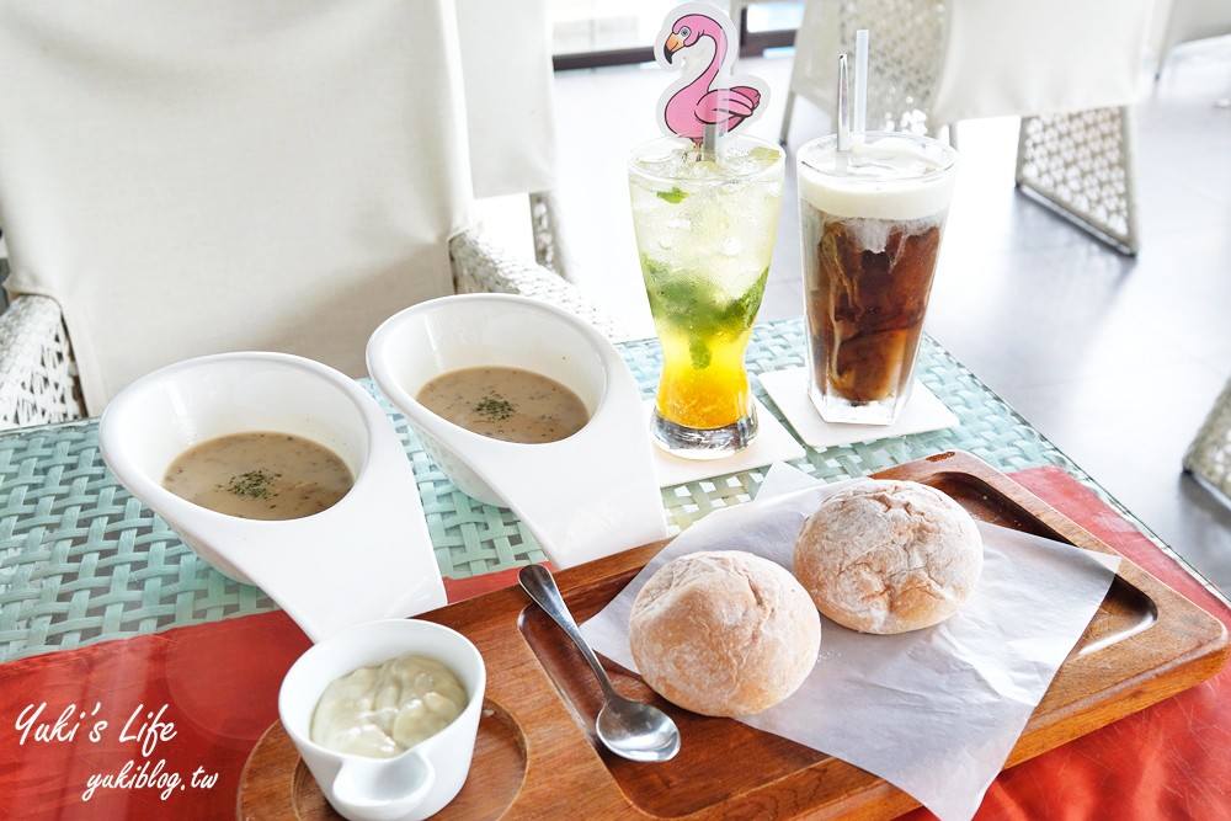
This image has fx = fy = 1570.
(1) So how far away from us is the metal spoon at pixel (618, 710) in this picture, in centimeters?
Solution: Roughly 69.8 cm.
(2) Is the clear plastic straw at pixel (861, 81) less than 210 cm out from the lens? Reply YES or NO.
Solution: YES.
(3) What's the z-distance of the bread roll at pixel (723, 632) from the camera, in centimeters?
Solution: Roughly 69.1 cm.
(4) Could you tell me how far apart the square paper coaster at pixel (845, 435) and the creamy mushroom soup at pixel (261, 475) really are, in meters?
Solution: Roughly 0.335 m.
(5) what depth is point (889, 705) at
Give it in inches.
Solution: Roughly 27.7 in.
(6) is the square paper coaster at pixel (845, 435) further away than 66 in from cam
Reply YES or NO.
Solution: NO.
